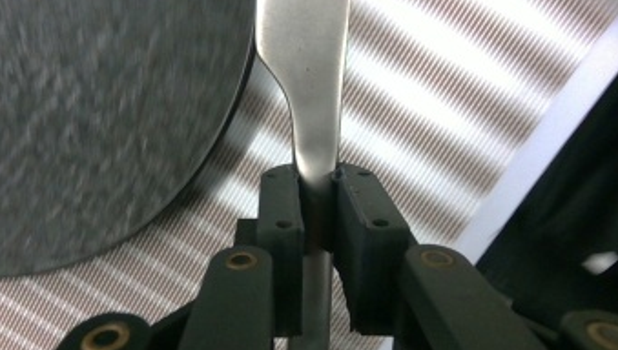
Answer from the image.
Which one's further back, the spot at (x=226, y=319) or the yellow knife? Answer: Not in this picture
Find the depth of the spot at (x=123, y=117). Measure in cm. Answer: ~14.6 cm
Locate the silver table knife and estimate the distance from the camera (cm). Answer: (x=303, y=51), 8.9 cm
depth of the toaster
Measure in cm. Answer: Not found
